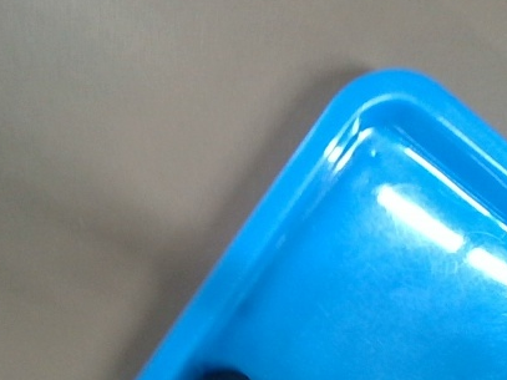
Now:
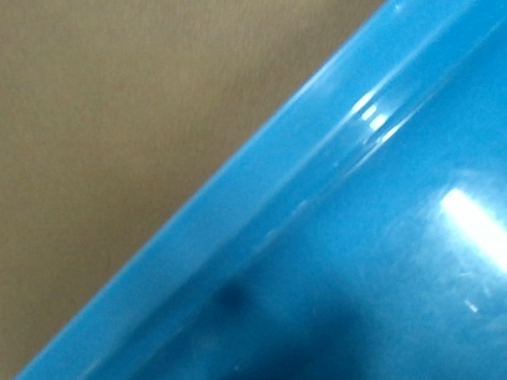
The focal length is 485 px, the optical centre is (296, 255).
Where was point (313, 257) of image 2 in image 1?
[284, 278]
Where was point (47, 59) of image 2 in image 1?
[114, 200]
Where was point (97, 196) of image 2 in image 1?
[154, 269]
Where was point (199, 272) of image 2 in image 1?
[229, 299]
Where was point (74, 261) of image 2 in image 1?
[146, 310]
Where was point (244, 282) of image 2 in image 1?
[248, 300]
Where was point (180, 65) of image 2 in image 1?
[189, 189]
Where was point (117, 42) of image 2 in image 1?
[152, 184]
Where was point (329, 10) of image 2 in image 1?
[265, 145]
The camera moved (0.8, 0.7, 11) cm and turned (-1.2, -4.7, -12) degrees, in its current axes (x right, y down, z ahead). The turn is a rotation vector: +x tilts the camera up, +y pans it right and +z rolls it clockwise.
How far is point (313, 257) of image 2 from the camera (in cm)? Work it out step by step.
Match in image 1: (284, 278)
Lens distortion: small
Corrected for the turn = (284, 278) rotated by (1.2, 4.7, 12) degrees = (320, 269)
Parallax in y = 269 − 257 = 12 px
Pixels from centre = 269 − 255 = 14 px
Depth = (focal length × move down − pixels from centre × move ahead) / parallax = (485 × 0.7 − 14 × 11) / 12 = (339.5 − 154) / 12 = 185.5 / 12 = 15.5 cm
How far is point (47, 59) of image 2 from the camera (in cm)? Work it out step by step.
Match in image 1: (114, 200)
Lens distortion: small
Corrected for the turn = (114, 200) rotated by (1.2, 4.7, 12) degrees = (173, 160)
Parallax in x = 173 − 47 = 126 px
Pixels from centre = 173 − 296 = -123 px
Depth = (focal length × move right − pixels from centre × move ahead) / parallax = (485 × 0.8 − (-123) × 11) / 126 = (388 − (-1353)) / 126 = 1741 / 126 = 13.8 cm
